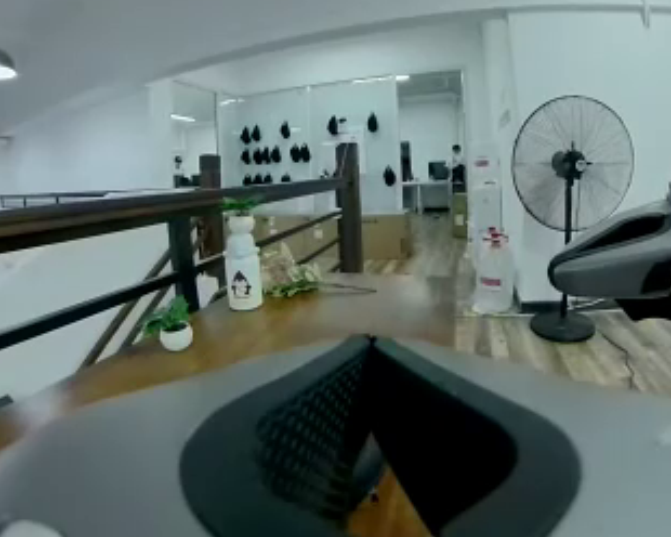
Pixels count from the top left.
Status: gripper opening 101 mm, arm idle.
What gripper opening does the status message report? 101 mm
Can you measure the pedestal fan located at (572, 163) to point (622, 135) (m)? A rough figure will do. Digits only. 0.3
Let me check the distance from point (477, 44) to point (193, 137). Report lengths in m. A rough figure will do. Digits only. 3.8
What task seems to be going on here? Unclear, nothing is being held
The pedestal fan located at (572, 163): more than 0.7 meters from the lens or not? Yes.
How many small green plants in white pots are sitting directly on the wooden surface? One
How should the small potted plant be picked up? Grip it gently around the white pot rather than by the leaves, and keep it upright.
